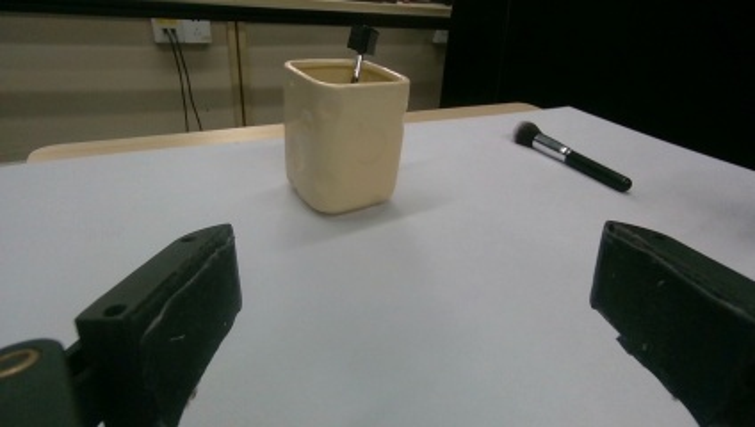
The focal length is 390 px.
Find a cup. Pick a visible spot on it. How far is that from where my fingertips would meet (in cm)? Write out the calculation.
Where the fingertips would meet: pixel (411, 239), depth ≈ 11.4 cm
Cup: pixel (346, 134), depth ≈ 28.1 cm
Ahead = object depth − fingertip depth = 28.1 − 11.4 = 16.7 cm
Right of the fingertips ≈ -3.3 cm
Down from the fingertips ≈ -6.5 cm
Distance = √(ahead² + right² + down²) = √(16.7² + (-3.3)² + (-6.5)²) = 18.2 cm
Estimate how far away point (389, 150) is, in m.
0.312
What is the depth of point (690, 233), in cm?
35.8
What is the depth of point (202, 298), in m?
0.074
